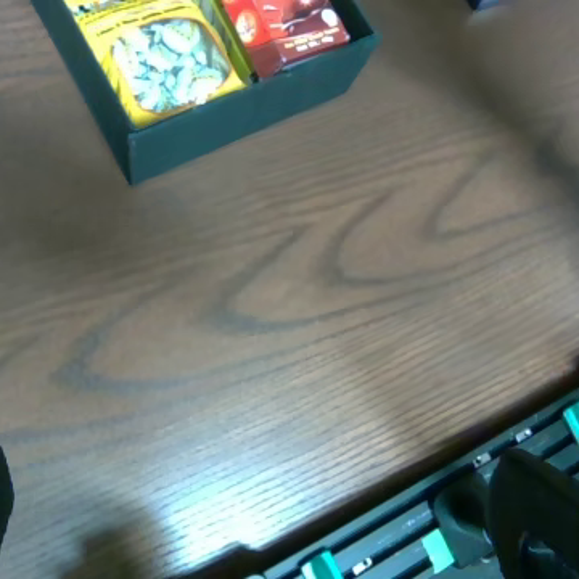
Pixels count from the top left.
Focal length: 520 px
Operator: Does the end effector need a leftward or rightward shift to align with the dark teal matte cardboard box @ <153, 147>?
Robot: left
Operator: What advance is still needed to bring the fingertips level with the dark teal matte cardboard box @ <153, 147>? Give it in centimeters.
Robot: ~29.5 centimeters
